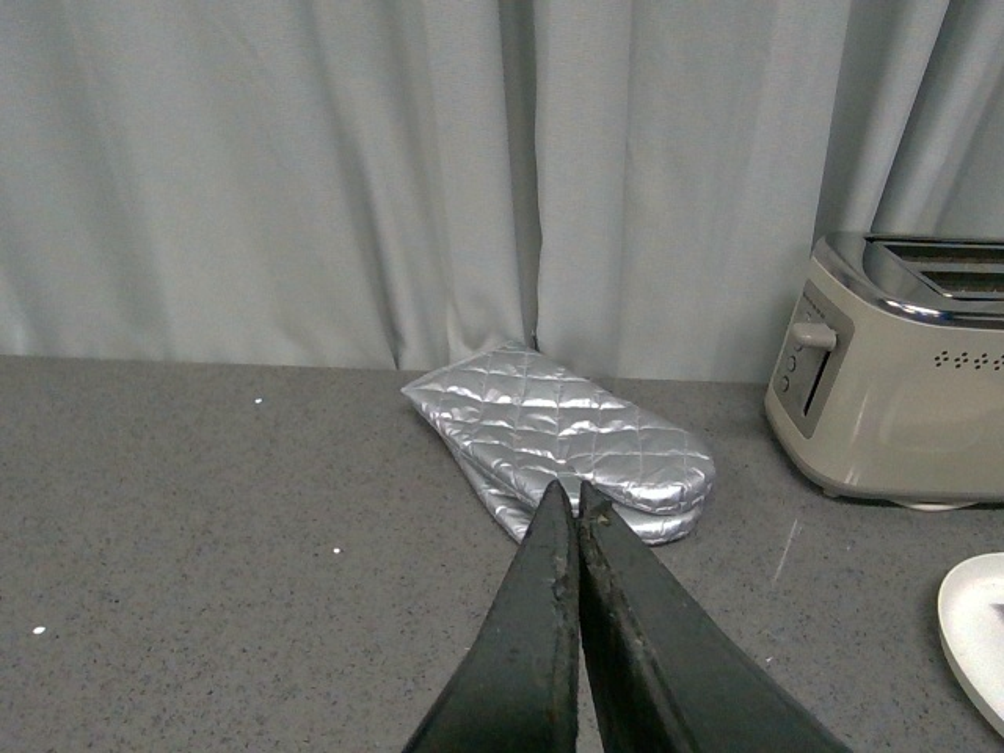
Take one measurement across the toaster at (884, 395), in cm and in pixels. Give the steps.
Physical size ~ 22.3 cm
Edges: (884, 236), (884, 498)
Size in the image = 498 - 236 = 262 px
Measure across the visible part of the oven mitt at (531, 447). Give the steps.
Physical size ~ 27.9 cm
Edges: (411, 384), (688, 531)
Size in the image = sqrt((688 - 411)**2 + (531 - 384)**2) = 314 px
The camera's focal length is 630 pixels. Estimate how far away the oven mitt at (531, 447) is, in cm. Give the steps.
Depth = focal length * physical size / size in the image = 630 * 27.9 / 314 = 56.0 cm
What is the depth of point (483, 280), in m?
0.62
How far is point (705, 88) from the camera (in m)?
0.53
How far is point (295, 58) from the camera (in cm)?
52.3
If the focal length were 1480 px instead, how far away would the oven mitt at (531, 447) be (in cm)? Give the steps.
Depth = focal length * physical size / size in the image = 1480 * 27.9 / 314 = 131.5 cm
